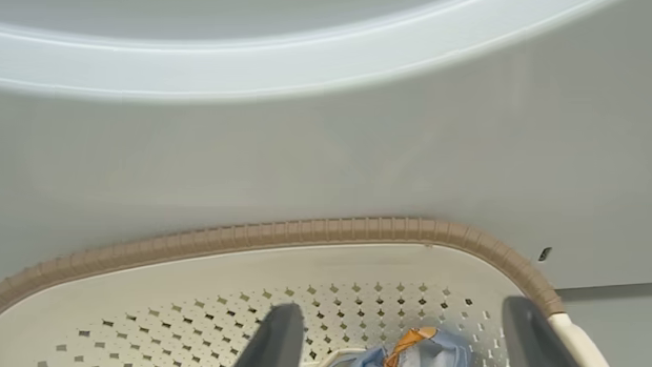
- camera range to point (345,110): 0.189 metres
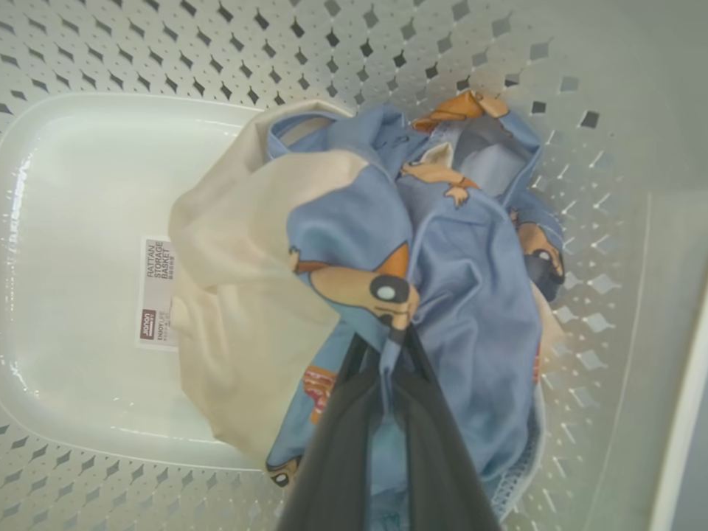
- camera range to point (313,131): 0.144 metres
